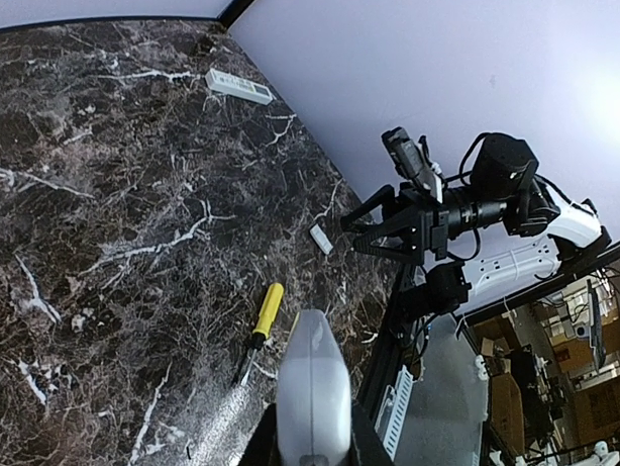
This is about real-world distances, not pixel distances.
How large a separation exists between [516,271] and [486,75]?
402 millimetres

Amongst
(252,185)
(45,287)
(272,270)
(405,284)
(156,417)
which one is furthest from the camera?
(405,284)

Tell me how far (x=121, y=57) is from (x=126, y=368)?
1.401ft

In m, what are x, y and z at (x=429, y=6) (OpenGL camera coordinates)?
(0.251, 0.471, -0.588)

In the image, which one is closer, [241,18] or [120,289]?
[120,289]

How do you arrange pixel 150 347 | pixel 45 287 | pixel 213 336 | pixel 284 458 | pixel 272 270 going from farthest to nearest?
1. pixel 272 270
2. pixel 213 336
3. pixel 150 347
4. pixel 45 287
5. pixel 284 458

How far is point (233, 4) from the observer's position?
0.70m

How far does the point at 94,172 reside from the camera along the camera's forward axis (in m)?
0.32

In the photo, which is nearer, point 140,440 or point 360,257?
point 140,440

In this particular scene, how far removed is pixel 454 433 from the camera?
2.089 feet

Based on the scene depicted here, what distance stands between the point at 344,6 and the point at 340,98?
0.22 meters

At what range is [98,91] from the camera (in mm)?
364

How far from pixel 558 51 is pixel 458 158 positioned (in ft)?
1.11

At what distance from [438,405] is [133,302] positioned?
0.62m

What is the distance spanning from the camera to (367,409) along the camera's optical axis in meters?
0.47

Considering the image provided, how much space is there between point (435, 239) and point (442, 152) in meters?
0.43

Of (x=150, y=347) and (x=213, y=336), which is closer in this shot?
(x=150, y=347)

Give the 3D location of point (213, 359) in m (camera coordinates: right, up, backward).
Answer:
(-0.102, -0.133, -0.340)

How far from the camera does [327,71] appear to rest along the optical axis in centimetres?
73.6

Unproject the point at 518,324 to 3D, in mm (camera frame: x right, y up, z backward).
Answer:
(2418, -1063, -3426)

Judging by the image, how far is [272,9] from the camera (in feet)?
2.33

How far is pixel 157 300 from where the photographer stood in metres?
0.32

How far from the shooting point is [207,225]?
16.42 inches
